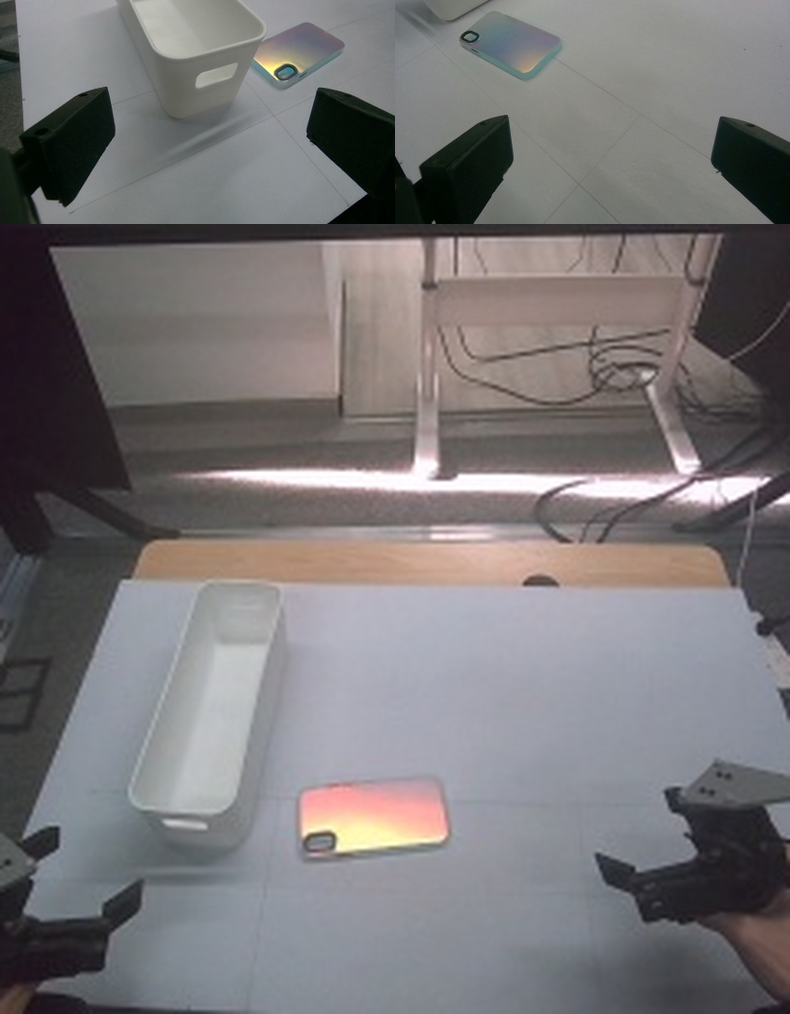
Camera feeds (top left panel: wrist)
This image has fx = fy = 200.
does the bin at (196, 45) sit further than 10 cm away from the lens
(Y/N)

Y.

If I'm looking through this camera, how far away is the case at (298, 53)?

28.9 cm.

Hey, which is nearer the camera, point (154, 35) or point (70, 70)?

Point (70, 70).

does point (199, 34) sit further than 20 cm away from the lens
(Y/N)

Y.

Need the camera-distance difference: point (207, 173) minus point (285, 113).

-4.5 cm.

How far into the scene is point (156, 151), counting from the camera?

20.1 cm.

